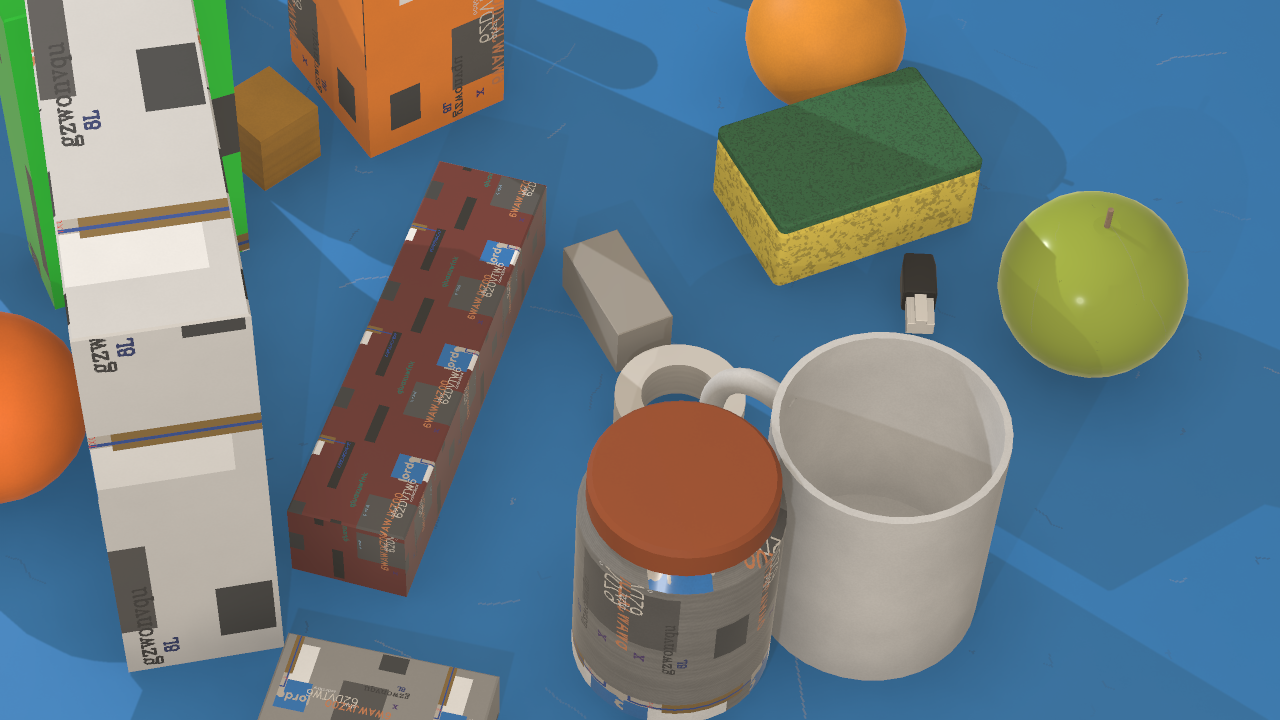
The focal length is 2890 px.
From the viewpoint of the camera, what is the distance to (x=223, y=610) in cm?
109.3

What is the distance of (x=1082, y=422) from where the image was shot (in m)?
1.207

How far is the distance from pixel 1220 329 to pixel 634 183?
10.35 inches

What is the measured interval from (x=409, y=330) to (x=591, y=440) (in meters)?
0.088

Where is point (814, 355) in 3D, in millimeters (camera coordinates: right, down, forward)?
(66, -2, 1090)

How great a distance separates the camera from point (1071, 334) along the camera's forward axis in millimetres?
1178

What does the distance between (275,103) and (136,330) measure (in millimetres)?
319

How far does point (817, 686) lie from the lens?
1120 mm

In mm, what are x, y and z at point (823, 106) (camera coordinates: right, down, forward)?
(80, -110, 1260)

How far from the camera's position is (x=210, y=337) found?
0.969 m

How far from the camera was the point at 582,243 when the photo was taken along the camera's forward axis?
1.225 metres

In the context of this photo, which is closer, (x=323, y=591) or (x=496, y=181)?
(x=323, y=591)

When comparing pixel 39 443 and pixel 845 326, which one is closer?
pixel 39 443

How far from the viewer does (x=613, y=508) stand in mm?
1030

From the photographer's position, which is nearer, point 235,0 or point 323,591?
point 323,591

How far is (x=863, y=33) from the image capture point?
1267 mm

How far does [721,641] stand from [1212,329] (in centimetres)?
30.4
